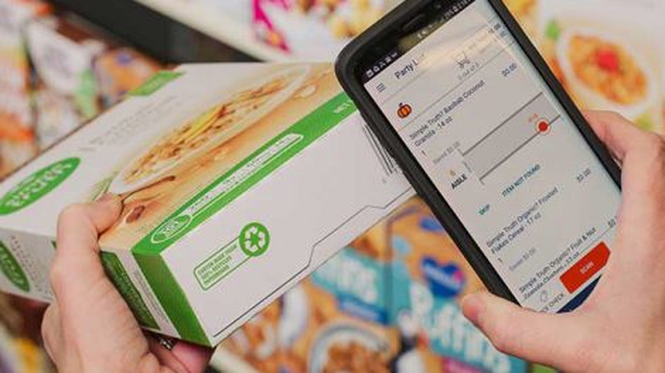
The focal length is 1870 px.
Give an estimate of the overall length of the green recycling label seen at <234, 255>. Reply in plain English.

The span of the green recycling label seen at <234, 255> along its longest direction is 4.5 centimeters.

camera to the product barcode distance pls
Reply in plain English.

The product barcode sits 101.9 centimeters from the camera.

